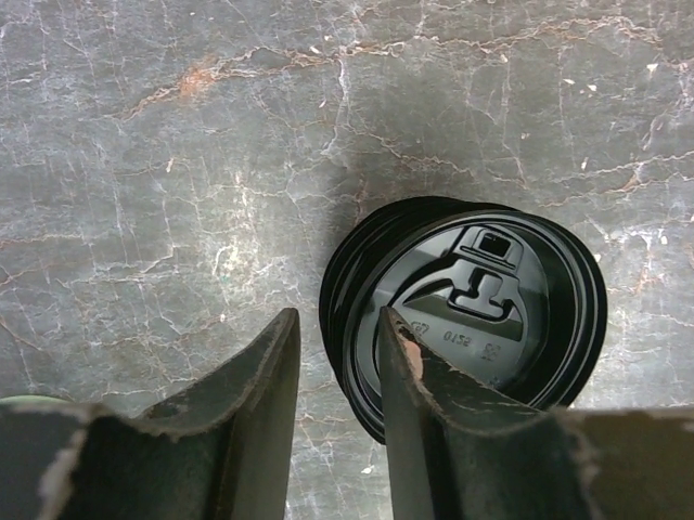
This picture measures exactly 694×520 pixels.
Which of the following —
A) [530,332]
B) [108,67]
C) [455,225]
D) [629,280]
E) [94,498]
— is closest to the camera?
[94,498]

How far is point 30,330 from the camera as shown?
0.217 m

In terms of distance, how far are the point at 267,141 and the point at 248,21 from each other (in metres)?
0.049

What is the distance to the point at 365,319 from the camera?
153 millimetres

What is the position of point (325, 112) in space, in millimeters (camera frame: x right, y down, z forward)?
(-9, -63, 200)

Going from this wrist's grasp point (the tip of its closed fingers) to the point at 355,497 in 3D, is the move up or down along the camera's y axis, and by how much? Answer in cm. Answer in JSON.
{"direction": "down", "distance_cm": 10.4}

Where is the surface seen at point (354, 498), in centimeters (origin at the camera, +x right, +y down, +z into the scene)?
(0.4, 12.3, 24.0)

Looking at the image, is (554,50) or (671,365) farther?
(671,365)

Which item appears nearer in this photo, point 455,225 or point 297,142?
point 455,225

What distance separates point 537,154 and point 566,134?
1.5 centimetres

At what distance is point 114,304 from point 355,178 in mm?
125

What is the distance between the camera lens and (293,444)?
0.763 feet

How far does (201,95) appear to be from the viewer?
0.197 metres

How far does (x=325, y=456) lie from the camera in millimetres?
234

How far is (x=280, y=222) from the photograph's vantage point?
20.9 centimetres

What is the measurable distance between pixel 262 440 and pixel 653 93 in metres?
0.219

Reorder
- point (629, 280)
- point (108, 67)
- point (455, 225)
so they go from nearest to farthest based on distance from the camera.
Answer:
1. point (455, 225)
2. point (108, 67)
3. point (629, 280)

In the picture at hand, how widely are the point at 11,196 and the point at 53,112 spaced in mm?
43

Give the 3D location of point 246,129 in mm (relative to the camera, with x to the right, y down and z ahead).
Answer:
(-43, -56, 201)

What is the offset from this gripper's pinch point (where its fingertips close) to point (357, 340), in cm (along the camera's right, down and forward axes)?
(0.6, 0.7, 0.5)

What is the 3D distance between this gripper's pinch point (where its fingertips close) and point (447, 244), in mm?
43

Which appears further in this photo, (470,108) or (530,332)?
(470,108)

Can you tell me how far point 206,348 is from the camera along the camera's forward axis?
0.725 ft

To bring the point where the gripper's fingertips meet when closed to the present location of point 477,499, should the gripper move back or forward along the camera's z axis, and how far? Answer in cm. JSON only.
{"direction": "back", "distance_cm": 10.2}

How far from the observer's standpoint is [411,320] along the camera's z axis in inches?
6.26

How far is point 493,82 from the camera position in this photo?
20.0 cm

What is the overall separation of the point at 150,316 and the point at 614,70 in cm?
23.3
